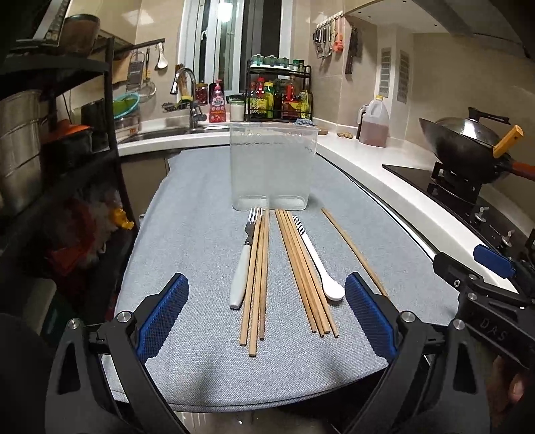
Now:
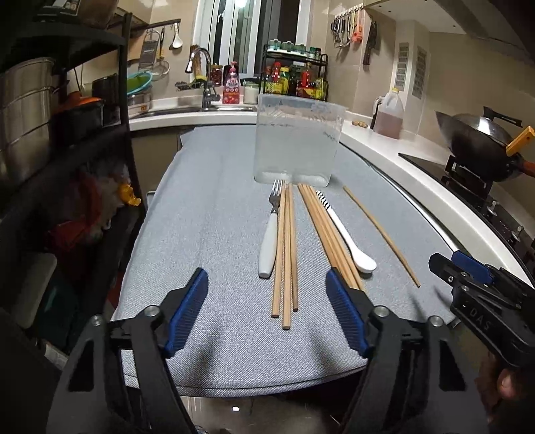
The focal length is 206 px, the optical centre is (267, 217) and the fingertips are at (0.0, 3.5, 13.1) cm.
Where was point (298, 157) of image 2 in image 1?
[275, 180]
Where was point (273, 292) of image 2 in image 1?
[242, 322]
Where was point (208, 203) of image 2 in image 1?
[188, 234]
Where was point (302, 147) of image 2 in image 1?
[276, 172]
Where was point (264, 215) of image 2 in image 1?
[239, 246]
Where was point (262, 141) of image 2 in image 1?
[237, 169]
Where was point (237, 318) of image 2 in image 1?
[209, 346]
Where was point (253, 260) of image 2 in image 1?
[226, 292]
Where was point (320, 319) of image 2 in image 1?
[285, 347]
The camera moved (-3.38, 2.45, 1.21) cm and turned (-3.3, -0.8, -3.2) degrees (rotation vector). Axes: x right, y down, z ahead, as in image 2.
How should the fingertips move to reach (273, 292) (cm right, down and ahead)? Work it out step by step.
Same point in image 1: (242, 322)
Lens distortion: too large to triangulate
Depth ≈ 18.1 cm
Right of the camera ≈ 0.5 cm
Down from the camera ≈ 7.0 cm
From the fingertips = (right, down, depth) - fingertips = (0.5, 7.0, 18.1) - (0.0, 3.5, 13.1) = (0.5, 3.5, 5.0) cm
Would the fingertips close on that exact spot? no
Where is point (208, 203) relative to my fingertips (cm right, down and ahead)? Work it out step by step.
Same point in image 1: (188, 234)
Lens distortion: too large to triangulate
Depth ≈ 29.0 cm
Right of the camera ≈ -8.7 cm
Down from the camera ≈ -2.0 cm
From the fingertips = (right, down, depth) - fingertips = (-8.7, -2.0, 29.0) - (0.0, 3.5, 13.1) = (-8.7, -5.5, 15.9) cm
Would the fingertips close on that exact spot? no
